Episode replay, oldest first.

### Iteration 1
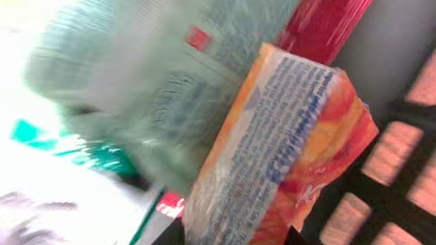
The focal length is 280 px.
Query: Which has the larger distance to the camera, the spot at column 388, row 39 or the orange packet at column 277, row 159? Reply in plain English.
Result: The farther one is the spot at column 388, row 39.
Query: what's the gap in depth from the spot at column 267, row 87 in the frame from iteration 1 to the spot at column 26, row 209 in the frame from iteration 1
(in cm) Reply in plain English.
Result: 2.6 cm behind.

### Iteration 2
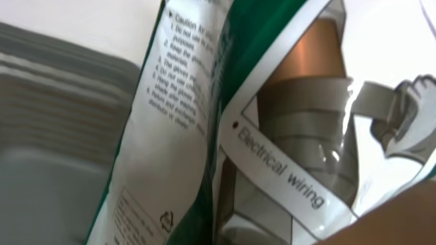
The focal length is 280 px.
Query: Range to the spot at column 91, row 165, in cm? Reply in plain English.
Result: About 54.3 cm.
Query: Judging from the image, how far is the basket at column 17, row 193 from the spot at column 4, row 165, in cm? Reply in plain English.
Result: They're about 6.3 cm apart.
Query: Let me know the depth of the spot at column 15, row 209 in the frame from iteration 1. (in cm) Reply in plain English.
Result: About 9.8 cm from the camera.
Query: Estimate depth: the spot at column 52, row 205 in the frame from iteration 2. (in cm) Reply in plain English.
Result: The camera is 48.1 cm from the spot at column 52, row 205 in the frame from iteration 2.
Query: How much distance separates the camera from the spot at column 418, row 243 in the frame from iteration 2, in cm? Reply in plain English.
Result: Close to 68.6 cm.
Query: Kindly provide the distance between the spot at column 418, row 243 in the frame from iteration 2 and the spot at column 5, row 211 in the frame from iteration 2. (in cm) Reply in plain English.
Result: Looks like 90.4 cm.
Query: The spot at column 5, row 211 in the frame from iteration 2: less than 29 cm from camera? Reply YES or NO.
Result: NO.
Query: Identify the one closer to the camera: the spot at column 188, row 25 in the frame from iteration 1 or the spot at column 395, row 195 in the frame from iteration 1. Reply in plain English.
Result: I'd say the spot at column 188, row 25 in the frame from iteration 1.
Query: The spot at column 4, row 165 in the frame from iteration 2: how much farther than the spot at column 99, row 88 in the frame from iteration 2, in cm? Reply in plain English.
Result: It's 8.0 cm farther away.
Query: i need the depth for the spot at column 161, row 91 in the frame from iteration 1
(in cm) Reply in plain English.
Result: 8.3 cm from the camera.
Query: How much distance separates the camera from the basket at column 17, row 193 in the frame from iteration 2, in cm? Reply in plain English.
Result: Estimated at 47.9 cm.
